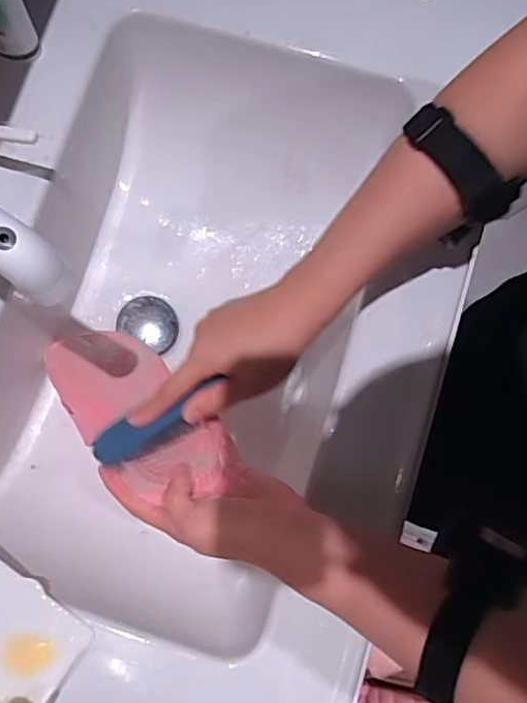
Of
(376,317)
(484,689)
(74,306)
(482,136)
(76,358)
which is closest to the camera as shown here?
(484,689)

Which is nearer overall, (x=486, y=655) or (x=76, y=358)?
(x=486, y=655)

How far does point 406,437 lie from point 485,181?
0.638 feet

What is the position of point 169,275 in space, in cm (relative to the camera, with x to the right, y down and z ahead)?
(-10.5, -8.3, 63.2)

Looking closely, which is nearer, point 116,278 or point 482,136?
point 482,136

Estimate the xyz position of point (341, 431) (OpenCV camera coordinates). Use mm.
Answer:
(60, 64, 466)

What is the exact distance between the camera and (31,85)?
51.4cm

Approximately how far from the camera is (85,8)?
52.4 centimetres

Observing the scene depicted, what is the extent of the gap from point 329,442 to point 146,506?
15.1 cm

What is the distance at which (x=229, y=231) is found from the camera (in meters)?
0.631

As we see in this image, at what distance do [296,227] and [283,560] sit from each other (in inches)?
14.51

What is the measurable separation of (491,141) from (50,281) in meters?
0.267

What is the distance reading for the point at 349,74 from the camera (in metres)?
0.540

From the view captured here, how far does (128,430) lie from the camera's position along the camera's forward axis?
436mm

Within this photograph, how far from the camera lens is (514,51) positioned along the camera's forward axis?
0.346 meters

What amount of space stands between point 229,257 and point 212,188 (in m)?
0.075

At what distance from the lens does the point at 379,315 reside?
0.490m

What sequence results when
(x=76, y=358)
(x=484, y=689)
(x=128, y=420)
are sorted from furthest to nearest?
(x=76, y=358)
(x=128, y=420)
(x=484, y=689)

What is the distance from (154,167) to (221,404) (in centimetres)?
30.9

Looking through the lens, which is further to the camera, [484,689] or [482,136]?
[482,136]

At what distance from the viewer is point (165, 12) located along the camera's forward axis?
533mm

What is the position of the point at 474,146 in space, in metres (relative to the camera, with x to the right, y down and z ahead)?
(0.123, -0.120, 0.360)

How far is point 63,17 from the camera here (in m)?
0.520
